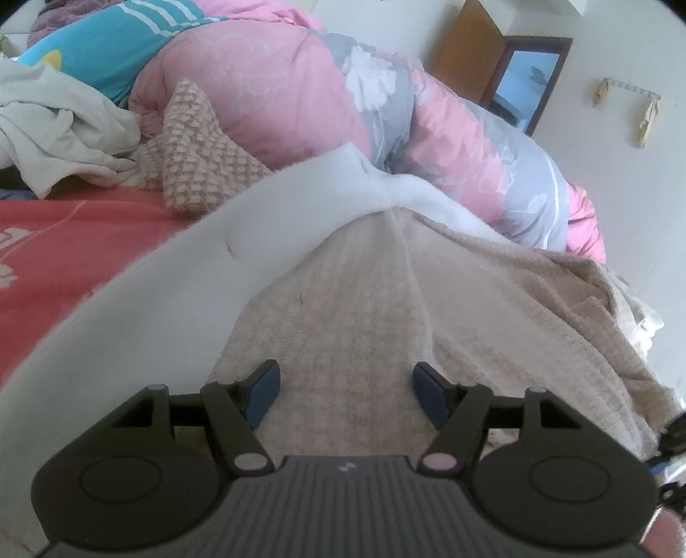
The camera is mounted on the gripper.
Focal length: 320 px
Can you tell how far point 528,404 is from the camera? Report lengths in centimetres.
8.3 centimetres.
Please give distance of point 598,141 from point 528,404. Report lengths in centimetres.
205.8 centimetres.
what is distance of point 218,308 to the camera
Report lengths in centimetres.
16.3 centimetres.
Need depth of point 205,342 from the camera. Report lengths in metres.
0.145 metres.
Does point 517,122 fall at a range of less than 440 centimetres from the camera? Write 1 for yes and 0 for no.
1
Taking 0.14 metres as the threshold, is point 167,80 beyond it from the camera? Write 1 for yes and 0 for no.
1
